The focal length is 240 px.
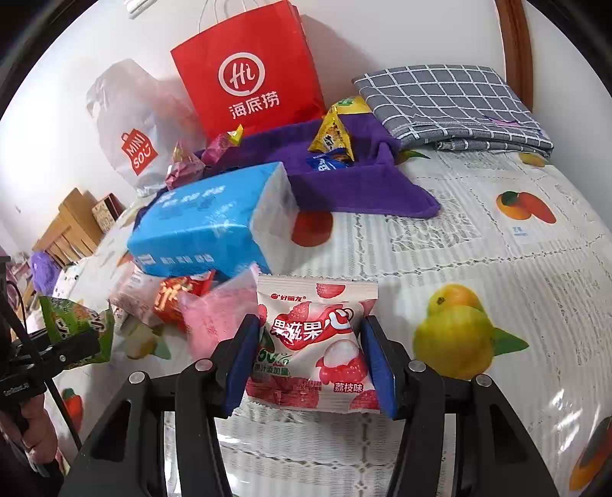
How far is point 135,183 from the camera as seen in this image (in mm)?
419

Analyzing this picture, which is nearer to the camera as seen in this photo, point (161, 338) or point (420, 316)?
point (420, 316)

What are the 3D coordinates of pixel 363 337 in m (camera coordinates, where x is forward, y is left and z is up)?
(0.109, -0.026, -0.038)

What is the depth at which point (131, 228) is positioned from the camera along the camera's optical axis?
35.0 centimetres

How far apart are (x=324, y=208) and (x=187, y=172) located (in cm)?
20.8

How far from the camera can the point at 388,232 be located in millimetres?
183

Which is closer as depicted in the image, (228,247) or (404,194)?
(228,247)

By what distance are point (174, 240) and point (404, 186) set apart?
0.194 metres

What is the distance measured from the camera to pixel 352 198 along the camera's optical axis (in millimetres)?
203

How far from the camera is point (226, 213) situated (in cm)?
14.9

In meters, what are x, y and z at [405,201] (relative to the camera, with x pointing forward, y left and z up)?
(0.186, -0.080, 0.050)

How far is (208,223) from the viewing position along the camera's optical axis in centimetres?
15.0

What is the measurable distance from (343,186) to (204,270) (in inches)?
5.48

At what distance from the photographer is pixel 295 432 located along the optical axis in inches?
3.88

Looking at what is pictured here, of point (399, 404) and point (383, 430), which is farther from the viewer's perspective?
point (383, 430)

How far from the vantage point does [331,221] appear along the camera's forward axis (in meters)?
0.207

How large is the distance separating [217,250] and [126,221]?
41.3cm
